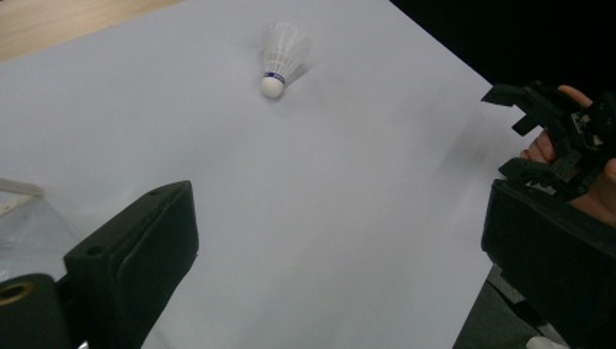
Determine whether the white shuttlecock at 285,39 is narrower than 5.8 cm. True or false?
true

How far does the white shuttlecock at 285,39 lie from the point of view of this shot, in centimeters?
That's 36.0 cm.

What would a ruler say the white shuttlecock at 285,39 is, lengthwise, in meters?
0.067 m, roughly.

